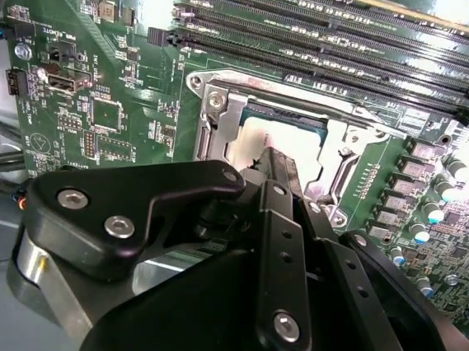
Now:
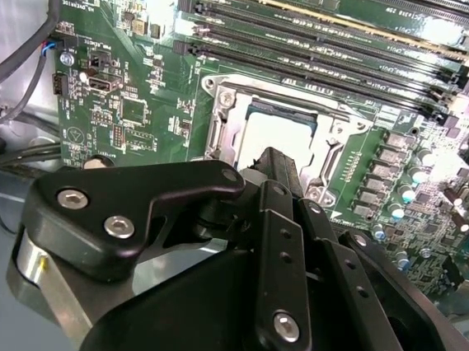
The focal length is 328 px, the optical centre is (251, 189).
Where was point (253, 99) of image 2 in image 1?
[249, 100]
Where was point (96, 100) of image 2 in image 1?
[61, 101]
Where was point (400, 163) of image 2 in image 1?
[426, 177]
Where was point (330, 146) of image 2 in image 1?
[343, 157]
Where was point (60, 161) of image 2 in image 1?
[26, 173]
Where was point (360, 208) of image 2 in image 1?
[377, 229]
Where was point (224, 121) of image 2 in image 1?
[214, 127]
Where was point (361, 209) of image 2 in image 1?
[378, 231]
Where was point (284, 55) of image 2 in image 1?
[287, 46]
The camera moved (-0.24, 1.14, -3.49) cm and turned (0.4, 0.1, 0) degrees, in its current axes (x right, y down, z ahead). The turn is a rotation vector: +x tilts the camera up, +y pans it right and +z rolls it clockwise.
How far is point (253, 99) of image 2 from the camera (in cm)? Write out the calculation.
Match in image 1: (249, 100)
Lens distortion: small
With the camera's turn undone = (249, 100) rotated by (-0.4, -0.1, 0) degrees = (248, 102)
Shift in x = 248 - 253 = -5 px, too small to triangulate
Depth by eye ≈ 19.3 cm
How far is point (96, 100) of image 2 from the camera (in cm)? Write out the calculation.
Match in image 1: (61, 101)
Lens distortion: small
With the camera's turn undone = (61, 101) rotated by (-0.4, -0.1, 0) degrees = (61, 103)
Shift in x = 61 - 96 = -35 px
Pixels from centre = 61 - 251 = -190 px
Depth = (focal length · move right - pixels from centre · move ahead) / shift = (328 · (-0.24) - (-190) · (-3.49)) / (-35) = (-78.72 - 663.1) / (-35) = -741.82 / (-35) = 21.2 cm
